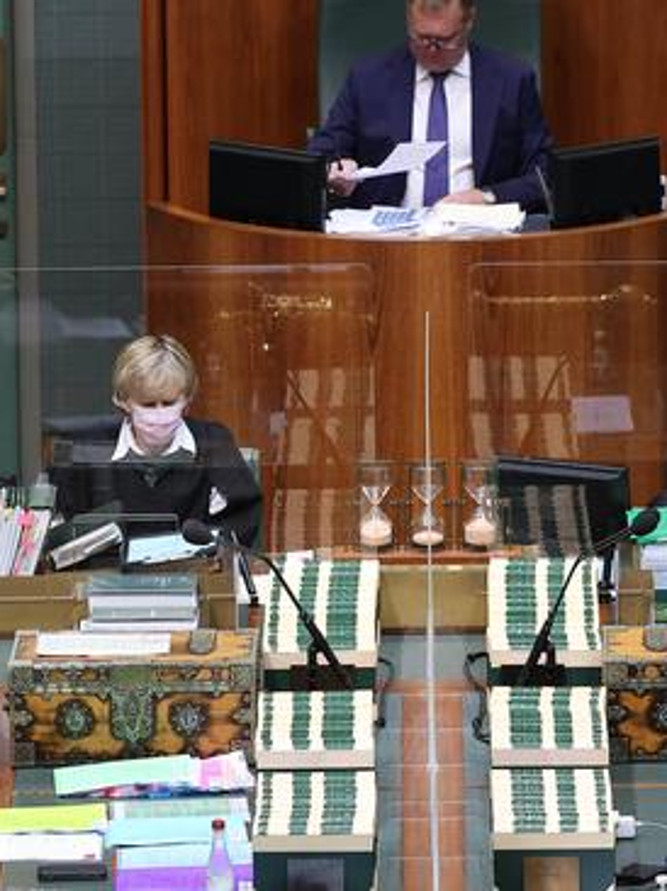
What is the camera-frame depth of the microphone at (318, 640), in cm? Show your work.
Edges: (187, 520), (349, 681)
Actual size across the view ~ 38.7 cm
Size in pixels = sqrt((349 - 187)**2 + (681 - 520)**2) = 228 px
Focal length ~ 6770 px
Distance = focal length * actual size / size in pixels = 6770 * 38.7 / 228 = 1149.1 cm
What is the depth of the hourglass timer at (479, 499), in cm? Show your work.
Edges: (481, 461), (481, 549)
Actual size across the view ~ 17.0 cm
Size in pixels = 549 - 461 = 88 px
Distance = focal length * actual size / size in pixels = 6770 * 17.0 / 88 = 1307.8 cm
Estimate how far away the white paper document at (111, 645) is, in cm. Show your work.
Edges: (36, 643), (171, 645)
Actual size across the view ~ 23.2 cm
Size in pixels = sqrt((171 - 36)**2 + (645 - 643)**2) = 135 px
Distance = focal length * actual size / size in pixels = 6770 * 23.2 / 135 = 1163.4 cm
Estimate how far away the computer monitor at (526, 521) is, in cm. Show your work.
Edges: (499, 492), (630, 502)
Actual size across the view ~ 25.1 cm
Size in pixels = sqrt((630 - 499)**2 + (502 - 492)**2) = 131 px
Distance = focal length * actual size / size in pixels = 6770 * 25.1 / 131 = 1297.2 cm
